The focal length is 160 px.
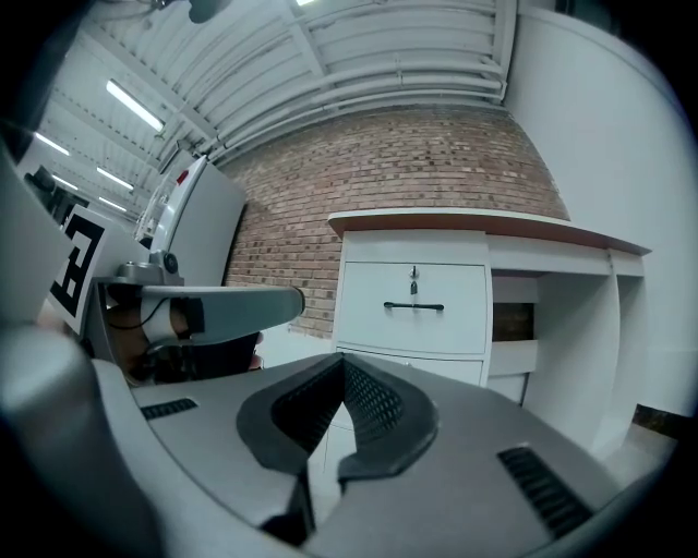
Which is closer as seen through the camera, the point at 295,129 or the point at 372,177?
the point at 372,177

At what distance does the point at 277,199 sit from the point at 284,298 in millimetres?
1494

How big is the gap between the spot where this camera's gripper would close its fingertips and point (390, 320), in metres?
0.233

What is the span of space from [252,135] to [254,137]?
4.2cm

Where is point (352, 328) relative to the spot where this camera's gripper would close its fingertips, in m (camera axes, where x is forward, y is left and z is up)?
(0.227, -0.022, -0.061)

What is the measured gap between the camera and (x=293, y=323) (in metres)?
0.990

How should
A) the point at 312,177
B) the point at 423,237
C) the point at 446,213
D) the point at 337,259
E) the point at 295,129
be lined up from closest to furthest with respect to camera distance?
the point at 446,213
the point at 423,237
the point at 337,259
the point at 312,177
the point at 295,129

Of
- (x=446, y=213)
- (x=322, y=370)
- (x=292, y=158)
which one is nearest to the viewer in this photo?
(x=322, y=370)

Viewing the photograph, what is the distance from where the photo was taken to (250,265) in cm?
123.6

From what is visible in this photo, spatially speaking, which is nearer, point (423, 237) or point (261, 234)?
point (423, 237)

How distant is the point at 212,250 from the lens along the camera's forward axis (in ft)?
3.653

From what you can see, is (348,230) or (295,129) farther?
(295,129)

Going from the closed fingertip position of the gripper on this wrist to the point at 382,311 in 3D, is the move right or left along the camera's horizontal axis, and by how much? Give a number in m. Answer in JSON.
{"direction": "right", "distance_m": 0.081}

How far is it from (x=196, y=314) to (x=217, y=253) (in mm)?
1496

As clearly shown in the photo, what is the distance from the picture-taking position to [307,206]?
46.59 inches

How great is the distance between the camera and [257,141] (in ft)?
5.754

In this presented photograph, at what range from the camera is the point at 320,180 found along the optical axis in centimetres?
121.2

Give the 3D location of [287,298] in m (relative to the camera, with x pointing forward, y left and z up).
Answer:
(0.110, 0.041, -0.017)

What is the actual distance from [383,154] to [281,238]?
102.1 cm

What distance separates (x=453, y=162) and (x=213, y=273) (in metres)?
2.022

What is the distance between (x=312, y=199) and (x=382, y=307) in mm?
1118

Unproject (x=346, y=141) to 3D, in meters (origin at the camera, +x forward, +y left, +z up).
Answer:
(1.248, -0.004, 1.210)

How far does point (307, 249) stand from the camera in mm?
1089

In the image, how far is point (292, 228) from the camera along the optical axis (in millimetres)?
1176

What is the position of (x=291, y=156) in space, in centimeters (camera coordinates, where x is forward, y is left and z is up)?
(143.4, 55.7, 121.9)

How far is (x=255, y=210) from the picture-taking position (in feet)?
4.549

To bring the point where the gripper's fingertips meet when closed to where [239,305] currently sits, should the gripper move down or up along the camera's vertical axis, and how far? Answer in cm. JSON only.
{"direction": "up", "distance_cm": 3.5}
